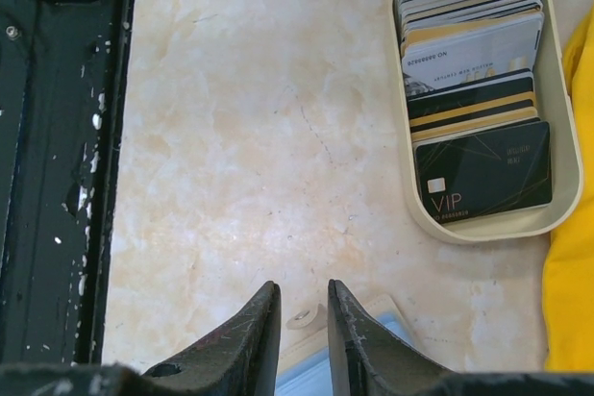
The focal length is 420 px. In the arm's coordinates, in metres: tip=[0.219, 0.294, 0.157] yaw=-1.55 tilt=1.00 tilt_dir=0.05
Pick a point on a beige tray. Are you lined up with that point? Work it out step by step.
Beige tray: at (553, 106)
Where the gripper would land, going straight down: (316, 289)
Gap right in the image: about 0.148 m
Gap up in the image: about 0.114 m
Image right, in the arm's axes = (cos(yaw), sin(yaw)) = (cos(-1.55), sin(-1.55)) = (0.021, -1.000)
Image up, in the arm's axes = (-sin(yaw), cos(yaw)) = (1.000, 0.021)
Move = gap right * image right + gap up * image up = 0.148 * (0.021, -1.000) + 0.114 * (1.000, 0.021) = (0.117, -0.146) m
Target = tip + move = (0.219, 0.294) + (0.117, -0.146) = (0.336, 0.148) m
Length of the move = sqrt(0.117^2 + (-0.146)^2) = 0.187 m
Lined up (within 0.02 m)? 0.187 >= 0.02, so no
